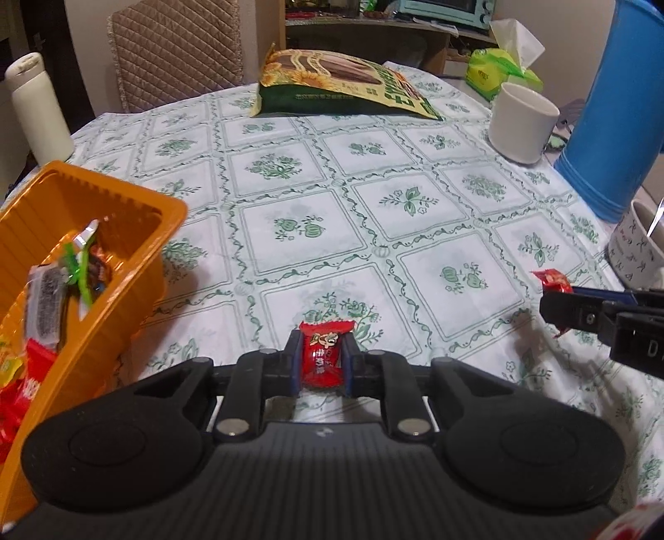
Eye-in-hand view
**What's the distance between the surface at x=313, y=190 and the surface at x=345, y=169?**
4.4 cm

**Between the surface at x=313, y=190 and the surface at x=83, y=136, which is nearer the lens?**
the surface at x=313, y=190

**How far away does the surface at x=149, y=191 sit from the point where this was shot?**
16.8 cm

